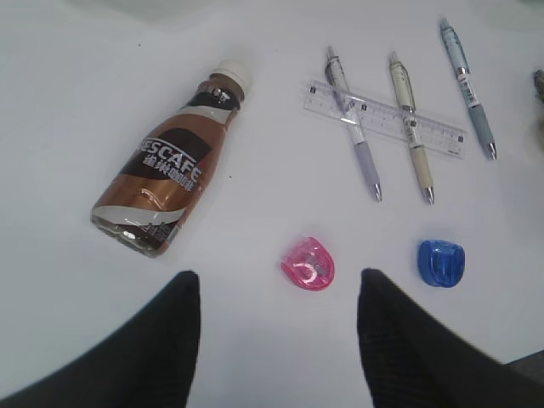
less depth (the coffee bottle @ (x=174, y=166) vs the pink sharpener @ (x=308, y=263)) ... coffee bottle
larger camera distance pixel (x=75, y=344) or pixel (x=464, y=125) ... pixel (x=464, y=125)
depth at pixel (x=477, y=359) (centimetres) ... 7.5
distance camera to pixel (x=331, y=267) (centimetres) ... 34.2
